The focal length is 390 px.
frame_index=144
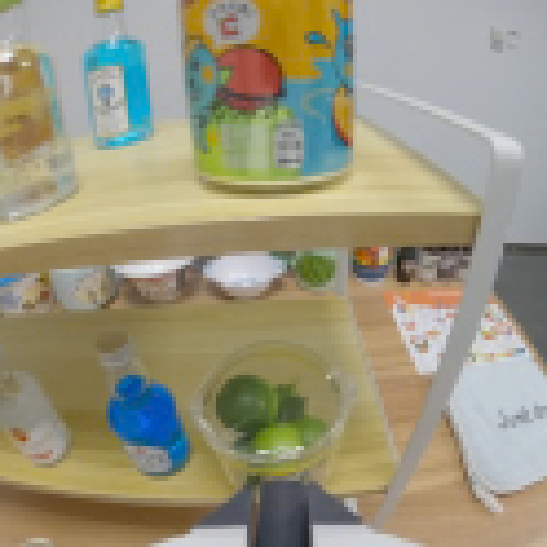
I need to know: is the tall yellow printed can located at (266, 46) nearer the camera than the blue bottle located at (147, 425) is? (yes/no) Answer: Yes.
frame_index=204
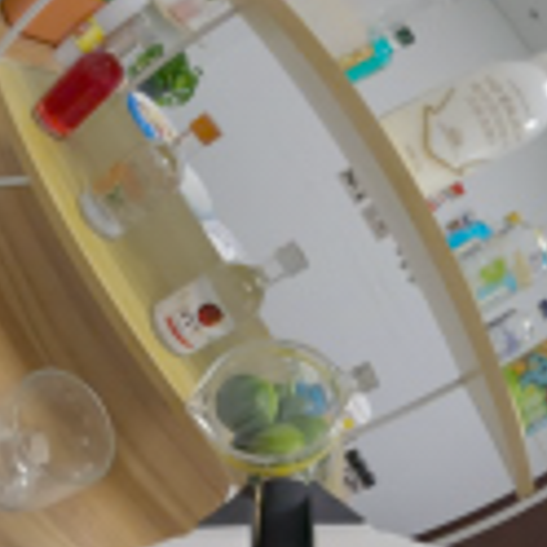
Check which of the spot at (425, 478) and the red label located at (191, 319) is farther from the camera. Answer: spot at (425, 478)
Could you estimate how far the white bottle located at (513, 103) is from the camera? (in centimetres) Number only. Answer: 16.3
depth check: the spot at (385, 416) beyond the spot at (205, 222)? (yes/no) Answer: No.
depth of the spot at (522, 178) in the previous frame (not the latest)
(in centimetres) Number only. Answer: 199.8
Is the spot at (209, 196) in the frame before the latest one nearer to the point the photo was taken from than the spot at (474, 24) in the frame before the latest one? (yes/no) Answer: Yes.
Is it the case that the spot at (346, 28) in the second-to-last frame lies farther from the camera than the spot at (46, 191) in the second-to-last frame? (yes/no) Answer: No.
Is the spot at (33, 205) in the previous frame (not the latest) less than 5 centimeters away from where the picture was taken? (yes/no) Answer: No.
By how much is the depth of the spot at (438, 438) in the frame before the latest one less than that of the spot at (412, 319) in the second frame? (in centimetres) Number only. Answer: 165.7
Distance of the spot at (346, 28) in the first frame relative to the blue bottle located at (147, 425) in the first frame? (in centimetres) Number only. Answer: 19.3
